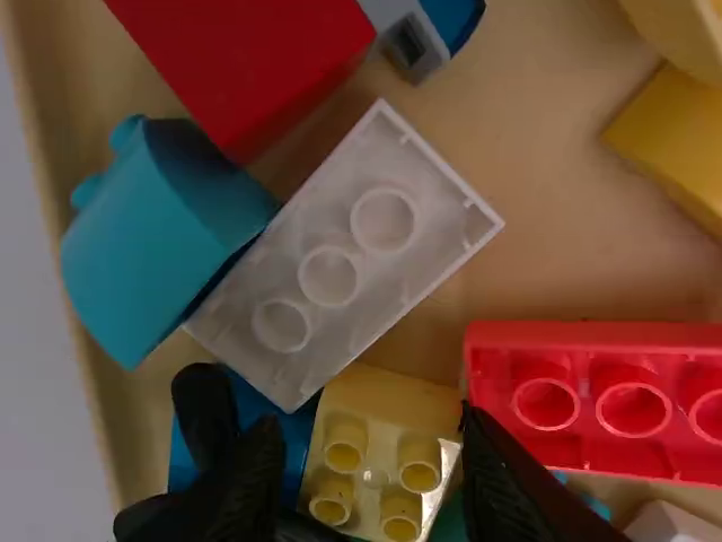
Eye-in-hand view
Q1. Tell me the distance from the viewpoint to the white brick at <344, 254>.
A1. around 3.4 inches

Q2. What distance separates the red brick at <598, 395> from the camera?
A2. around 3.5 inches

Q3. Measure the pale yellow brick at <384, 412> to the red brick at <598, 395>, straight line.
A3. around 1.7 inches

Q4. Can you tell how far the spot at pixel <460, 75> is from the camera?
A4. around 3.3 inches

